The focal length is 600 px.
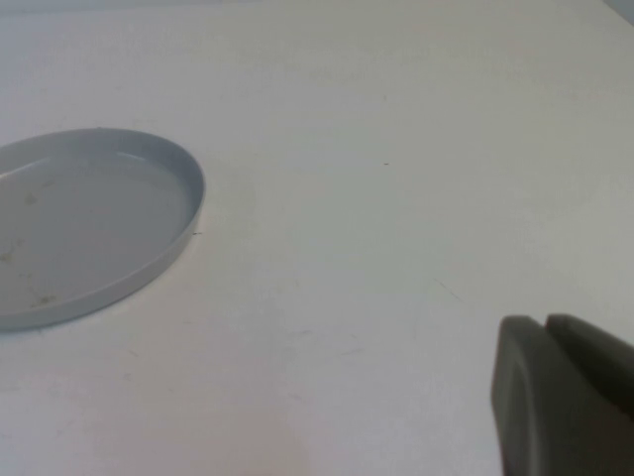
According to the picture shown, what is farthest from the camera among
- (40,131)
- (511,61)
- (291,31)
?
(291,31)

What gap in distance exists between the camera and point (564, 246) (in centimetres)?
36.0

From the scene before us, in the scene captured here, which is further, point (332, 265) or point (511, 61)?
point (511, 61)

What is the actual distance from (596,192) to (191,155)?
272mm

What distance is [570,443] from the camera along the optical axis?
7.2cm

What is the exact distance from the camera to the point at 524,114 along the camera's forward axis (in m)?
0.483

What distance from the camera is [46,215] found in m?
0.395

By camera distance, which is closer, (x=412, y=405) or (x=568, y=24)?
(x=412, y=405)

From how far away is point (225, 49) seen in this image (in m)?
0.599

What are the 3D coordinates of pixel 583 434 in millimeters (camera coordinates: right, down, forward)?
(33, 23, 74)

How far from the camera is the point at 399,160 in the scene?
0.437 meters

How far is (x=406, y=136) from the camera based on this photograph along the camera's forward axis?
1.517 feet

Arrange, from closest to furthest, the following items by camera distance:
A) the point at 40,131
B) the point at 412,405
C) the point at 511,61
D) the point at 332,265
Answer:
the point at 412,405 < the point at 332,265 < the point at 40,131 < the point at 511,61

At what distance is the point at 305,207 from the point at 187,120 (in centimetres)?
15.6

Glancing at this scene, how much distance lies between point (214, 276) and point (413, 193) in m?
0.147

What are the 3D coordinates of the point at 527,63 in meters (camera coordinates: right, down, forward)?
(0.194, -0.171, 0.553)

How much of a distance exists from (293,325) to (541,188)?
0.202 meters

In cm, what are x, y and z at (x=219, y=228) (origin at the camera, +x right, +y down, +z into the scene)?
(-6.1, -1.4, 38.3)

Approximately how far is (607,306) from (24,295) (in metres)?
0.319

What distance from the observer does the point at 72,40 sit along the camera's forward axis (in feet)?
2.054

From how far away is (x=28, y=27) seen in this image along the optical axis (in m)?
0.659

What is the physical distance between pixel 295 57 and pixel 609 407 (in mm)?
543

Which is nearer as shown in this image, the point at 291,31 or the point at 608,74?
the point at 608,74
